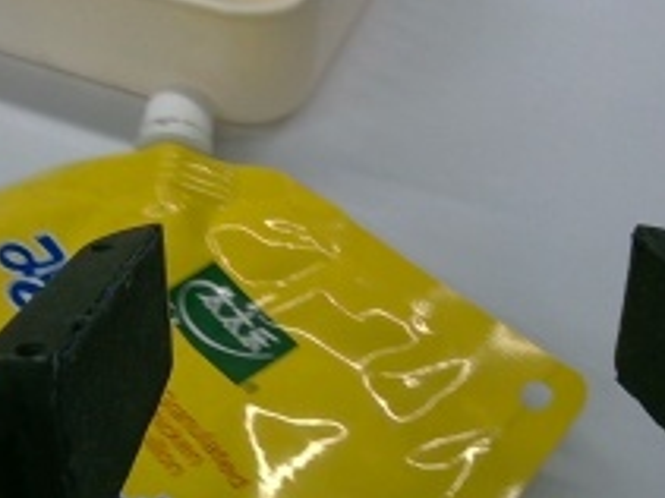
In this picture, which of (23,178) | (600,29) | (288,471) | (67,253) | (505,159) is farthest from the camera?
(600,29)

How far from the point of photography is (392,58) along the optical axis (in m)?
0.25

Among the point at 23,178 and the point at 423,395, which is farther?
the point at 23,178

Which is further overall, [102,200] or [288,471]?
[102,200]

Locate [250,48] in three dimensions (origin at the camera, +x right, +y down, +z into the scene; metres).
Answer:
(-0.023, -0.056, 0.189)

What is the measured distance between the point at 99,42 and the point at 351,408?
131mm

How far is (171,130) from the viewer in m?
0.19

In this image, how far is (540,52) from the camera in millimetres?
258

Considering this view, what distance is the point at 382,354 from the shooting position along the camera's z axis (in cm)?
16.2

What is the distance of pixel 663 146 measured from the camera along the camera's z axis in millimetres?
231

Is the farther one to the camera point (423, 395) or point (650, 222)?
point (650, 222)

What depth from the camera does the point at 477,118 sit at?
0.23 meters

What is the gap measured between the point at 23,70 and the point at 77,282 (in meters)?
0.18

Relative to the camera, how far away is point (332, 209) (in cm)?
18.6

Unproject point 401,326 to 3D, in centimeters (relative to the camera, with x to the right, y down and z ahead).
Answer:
(1.7, 1.8, 16.5)

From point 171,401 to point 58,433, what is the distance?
89mm

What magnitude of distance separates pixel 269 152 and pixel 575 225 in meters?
0.10

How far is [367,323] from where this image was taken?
0.17m

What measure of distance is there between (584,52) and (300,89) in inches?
4.79

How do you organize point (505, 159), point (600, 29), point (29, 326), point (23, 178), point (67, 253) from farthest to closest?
point (600, 29)
point (505, 159)
point (23, 178)
point (67, 253)
point (29, 326)

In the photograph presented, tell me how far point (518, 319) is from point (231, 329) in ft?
0.25

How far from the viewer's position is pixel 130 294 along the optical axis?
0.276ft

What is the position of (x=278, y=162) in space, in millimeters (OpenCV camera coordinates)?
(-17, -27, 212)
